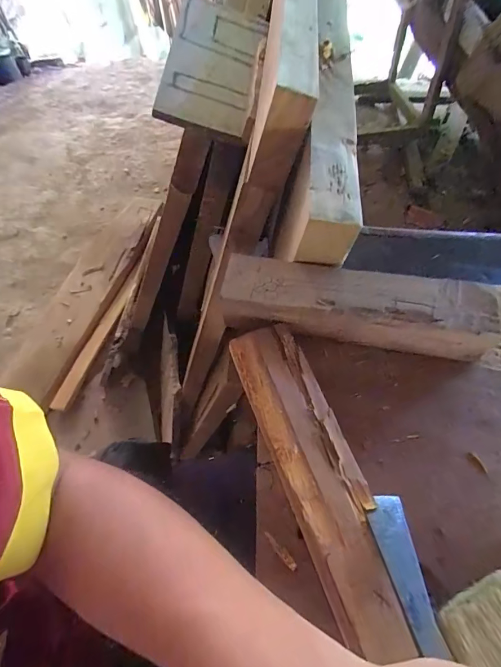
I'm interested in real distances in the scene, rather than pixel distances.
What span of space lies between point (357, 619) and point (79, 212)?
4.767 feet

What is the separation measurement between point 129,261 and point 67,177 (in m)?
0.574

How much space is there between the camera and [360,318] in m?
0.271

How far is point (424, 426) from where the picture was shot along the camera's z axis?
271 mm

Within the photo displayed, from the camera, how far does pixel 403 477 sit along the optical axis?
25.6 cm

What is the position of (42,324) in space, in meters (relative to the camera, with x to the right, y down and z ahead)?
(-0.598, -0.027, 1.118)

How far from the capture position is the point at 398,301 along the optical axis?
10.63 inches

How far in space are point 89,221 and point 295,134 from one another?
1209 millimetres

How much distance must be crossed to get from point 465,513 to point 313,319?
0.157m

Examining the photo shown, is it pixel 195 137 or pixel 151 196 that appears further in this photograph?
pixel 151 196

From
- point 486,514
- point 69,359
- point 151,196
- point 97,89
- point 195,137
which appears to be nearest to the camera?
point 486,514

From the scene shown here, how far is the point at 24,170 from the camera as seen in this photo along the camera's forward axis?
5.162ft

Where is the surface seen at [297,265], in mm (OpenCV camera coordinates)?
(36, -51, 287)

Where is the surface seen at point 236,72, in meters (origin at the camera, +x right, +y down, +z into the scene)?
(-0.018, -0.357, 0.521)

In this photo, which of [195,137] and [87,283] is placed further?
[87,283]

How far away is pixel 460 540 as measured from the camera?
0.770 ft

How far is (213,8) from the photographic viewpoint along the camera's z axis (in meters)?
0.576

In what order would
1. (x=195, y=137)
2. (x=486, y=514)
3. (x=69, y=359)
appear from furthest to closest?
(x=69, y=359) > (x=195, y=137) > (x=486, y=514)

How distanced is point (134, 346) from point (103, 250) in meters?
0.441

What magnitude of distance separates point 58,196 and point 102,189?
0.158 metres

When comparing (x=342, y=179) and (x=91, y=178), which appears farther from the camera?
(x=91, y=178)

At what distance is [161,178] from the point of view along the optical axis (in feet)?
4.898

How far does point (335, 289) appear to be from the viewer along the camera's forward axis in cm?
27.6
